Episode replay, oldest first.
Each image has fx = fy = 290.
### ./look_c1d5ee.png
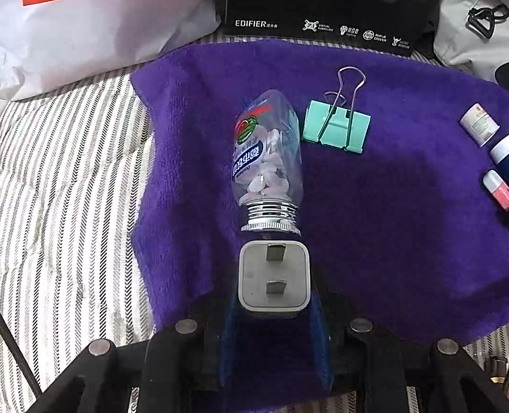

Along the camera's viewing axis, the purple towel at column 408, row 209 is 16.7 centimetres out.
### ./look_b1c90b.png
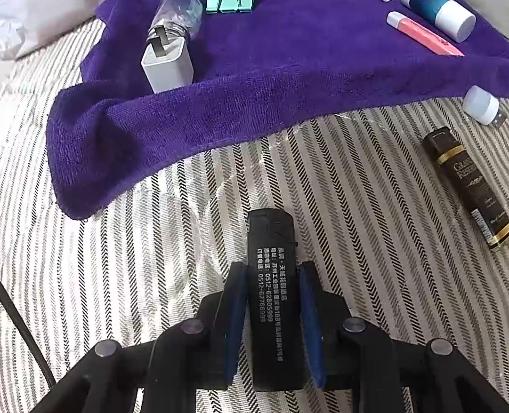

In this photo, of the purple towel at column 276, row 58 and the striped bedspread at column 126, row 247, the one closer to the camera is the striped bedspread.
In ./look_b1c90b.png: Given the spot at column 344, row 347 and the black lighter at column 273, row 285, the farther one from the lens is the black lighter at column 273, row 285.
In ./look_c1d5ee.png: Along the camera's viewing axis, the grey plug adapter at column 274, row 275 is 10.2 centimetres out.
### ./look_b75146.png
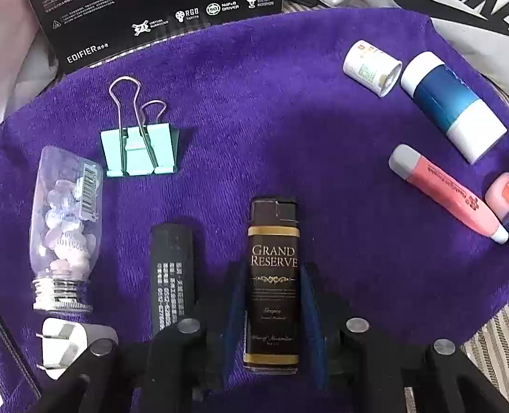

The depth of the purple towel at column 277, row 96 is 17.1 centimetres.
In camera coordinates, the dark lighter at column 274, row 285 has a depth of 11.7 centimetres.
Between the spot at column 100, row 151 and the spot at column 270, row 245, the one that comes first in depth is the spot at column 270, row 245.
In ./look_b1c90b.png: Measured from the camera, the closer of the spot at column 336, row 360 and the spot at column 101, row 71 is the spot at column 336, row 360.
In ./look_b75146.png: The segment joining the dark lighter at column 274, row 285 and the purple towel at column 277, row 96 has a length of 11.5 centimetres.
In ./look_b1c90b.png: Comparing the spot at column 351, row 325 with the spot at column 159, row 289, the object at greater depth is the spot at column 159, row 289.
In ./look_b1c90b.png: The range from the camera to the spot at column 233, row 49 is 18.7 centimetres.
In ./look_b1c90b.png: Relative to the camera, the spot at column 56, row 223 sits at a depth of 14.6 centimetres.
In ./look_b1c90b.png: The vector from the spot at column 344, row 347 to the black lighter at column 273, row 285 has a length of 4.7 centimetres.
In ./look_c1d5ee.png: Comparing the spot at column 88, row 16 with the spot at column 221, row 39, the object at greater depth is the spot at column 221, row 39.
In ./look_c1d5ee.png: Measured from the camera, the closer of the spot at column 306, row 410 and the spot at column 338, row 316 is the spot at column 338, row 316.
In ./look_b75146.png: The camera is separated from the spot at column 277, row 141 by 15.8 centimetres.
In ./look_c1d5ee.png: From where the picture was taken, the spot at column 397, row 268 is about 14.9 centimetres away.
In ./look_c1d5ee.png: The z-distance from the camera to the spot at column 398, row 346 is 6.3 centimetres.
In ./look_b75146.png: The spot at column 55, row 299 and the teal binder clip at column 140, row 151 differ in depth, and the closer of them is the spot at column 55, row 299.
